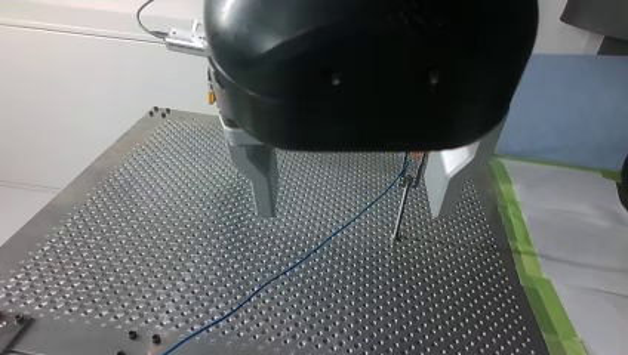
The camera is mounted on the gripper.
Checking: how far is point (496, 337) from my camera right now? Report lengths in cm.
About 60.8 cm.
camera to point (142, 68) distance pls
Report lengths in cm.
About 156.4 cm.
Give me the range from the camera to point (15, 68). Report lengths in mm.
About 1617 mm.
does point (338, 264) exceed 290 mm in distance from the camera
Yes.
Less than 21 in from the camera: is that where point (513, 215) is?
No.
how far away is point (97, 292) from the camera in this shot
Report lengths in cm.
About 60.9 cm.
